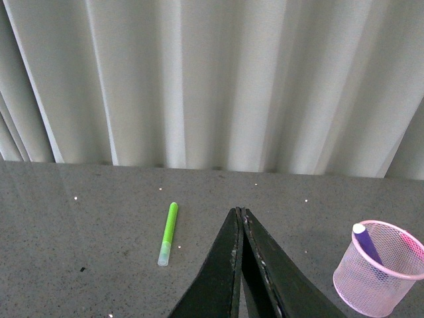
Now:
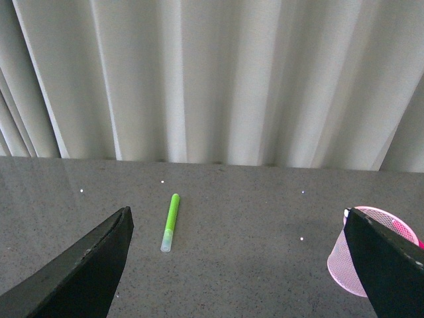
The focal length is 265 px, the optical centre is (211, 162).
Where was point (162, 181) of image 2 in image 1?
[160, 189]
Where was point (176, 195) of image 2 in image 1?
[174, 204]
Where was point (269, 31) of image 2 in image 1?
[274, 33]
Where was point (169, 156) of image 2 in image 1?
[167, 161]
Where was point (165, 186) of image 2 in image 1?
[163, 194]
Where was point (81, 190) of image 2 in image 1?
[76, 197]
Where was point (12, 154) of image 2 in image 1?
[4, 158]
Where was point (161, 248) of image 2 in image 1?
[158, 262]
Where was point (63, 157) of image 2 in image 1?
[57, 162]
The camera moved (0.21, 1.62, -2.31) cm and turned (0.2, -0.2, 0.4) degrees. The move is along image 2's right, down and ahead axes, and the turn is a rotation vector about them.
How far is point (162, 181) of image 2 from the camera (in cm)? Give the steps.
Match in image 1: (160, 189)
Lens distortion: small
With the camera's turn undone = (160, 189) rotated by (-0.2, 0.2, -0.4) degrees = (161, 190)
Parallax in y = 190 - 181 = 9 px, too small to triangulate
Depth by eye ~ 58.8 cm
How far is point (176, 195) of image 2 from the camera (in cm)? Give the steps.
Match in image 1: (174, 204)
Lens distortion: small
With the camera's turn undone = (174, 204) rotated by (-0.2, 0.2, -0.4) degrees = (175, 205)
Parallax in y = 205 - 195 = 10 px
Pixels from centre = 205 - 162 = 43 px
Depth = (focal length * move down - pixels from centre * move ahead) / parallax = (265 * 1.62 - 43 * (-2.31)) / 10 = (429.3 - (-99.33)) / 10 = 528.63 / 10 = 52.9 cm
